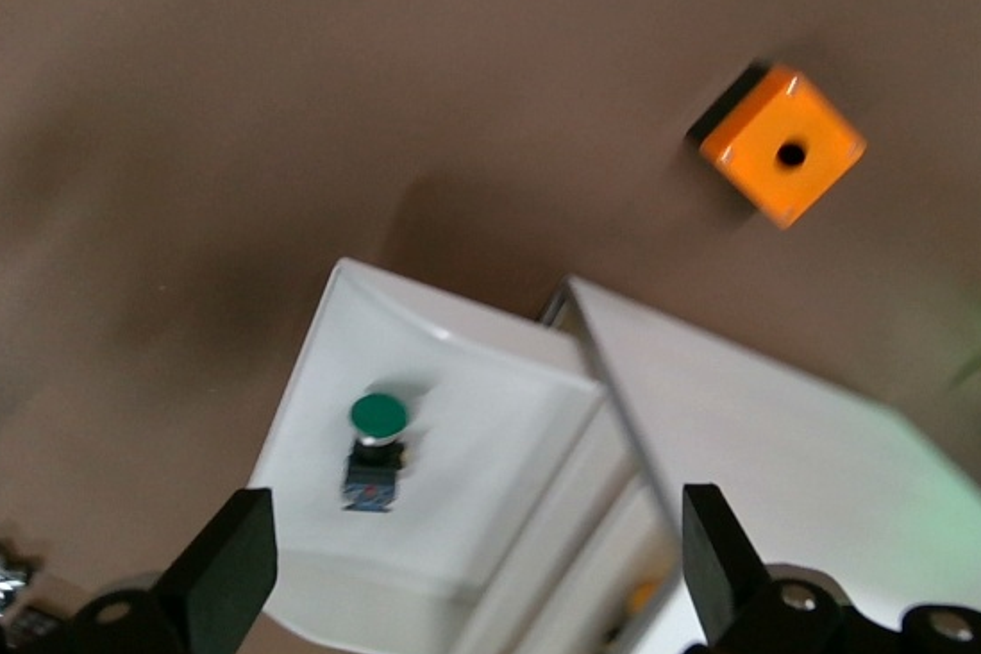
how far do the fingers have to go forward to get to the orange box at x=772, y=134 29.6 centimeters
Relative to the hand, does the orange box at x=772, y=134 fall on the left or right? right
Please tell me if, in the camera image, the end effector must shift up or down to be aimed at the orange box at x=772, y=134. up
